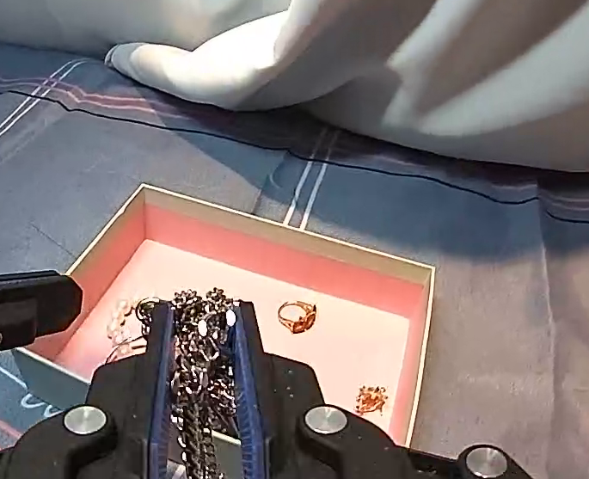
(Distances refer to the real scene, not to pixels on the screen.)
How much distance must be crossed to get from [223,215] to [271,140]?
0.522 ft

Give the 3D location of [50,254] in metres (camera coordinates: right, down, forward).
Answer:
(-0.167, 0.013, 0.340)

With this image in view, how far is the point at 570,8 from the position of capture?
1.014 ft

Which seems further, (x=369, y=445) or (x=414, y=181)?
(x=414, y=181)

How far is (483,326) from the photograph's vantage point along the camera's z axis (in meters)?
0.341

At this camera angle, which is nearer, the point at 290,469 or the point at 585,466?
the point at 290,469

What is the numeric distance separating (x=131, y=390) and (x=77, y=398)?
177 mm

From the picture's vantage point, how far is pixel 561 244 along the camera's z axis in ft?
1.338

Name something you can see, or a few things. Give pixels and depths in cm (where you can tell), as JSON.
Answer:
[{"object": "box", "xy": [279, 229], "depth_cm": 32.9}, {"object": "chunky chain", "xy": [201, 401]}, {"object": "small reddish gold trinket", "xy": [371, 398], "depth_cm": 29.7}]

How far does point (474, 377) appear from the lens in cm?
31.0

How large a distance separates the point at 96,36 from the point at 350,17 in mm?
346

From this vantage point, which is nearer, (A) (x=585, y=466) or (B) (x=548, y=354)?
(A) (x=585, y=466)

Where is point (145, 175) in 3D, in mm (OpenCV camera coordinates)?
(-121, -52, 420)

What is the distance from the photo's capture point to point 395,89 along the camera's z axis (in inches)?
14.89

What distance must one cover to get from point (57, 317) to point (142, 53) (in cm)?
39.6

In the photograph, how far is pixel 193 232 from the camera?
351mm

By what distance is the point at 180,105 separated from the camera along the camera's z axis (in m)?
0.503

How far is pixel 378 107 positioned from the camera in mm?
415
